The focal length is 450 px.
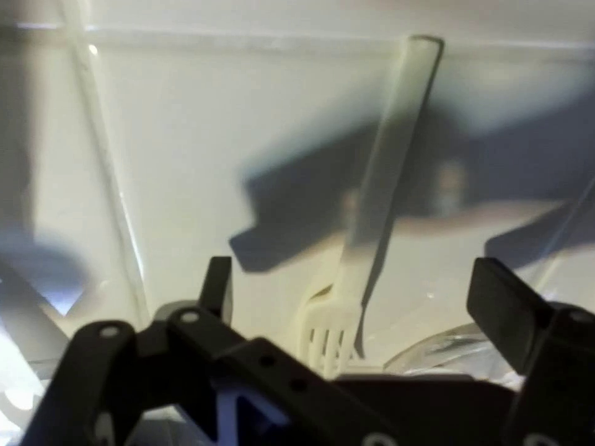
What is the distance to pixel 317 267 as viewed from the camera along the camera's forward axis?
170 mm

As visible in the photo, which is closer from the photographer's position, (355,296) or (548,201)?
(548,201)

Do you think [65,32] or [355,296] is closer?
[65,32]

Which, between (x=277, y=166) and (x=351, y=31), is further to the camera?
(x=277, y=166)

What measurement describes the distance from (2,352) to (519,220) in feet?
0.713

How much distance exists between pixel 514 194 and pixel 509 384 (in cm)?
11.5

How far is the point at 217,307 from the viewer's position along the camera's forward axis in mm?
125

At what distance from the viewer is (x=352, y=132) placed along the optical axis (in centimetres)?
13.3

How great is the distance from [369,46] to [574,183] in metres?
0.082

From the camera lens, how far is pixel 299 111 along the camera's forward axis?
0.127 meters

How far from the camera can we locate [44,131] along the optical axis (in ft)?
0.414

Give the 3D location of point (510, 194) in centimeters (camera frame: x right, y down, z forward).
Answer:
(6.8, -0.9, 15.1)

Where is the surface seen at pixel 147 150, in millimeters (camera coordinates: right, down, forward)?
(-45, -22, 133)

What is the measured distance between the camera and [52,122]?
124 millimetres

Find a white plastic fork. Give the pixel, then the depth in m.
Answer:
(382,185), 0.146 m

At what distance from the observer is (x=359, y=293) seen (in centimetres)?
18.1

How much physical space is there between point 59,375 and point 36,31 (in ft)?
0.270

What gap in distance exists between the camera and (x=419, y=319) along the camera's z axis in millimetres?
195
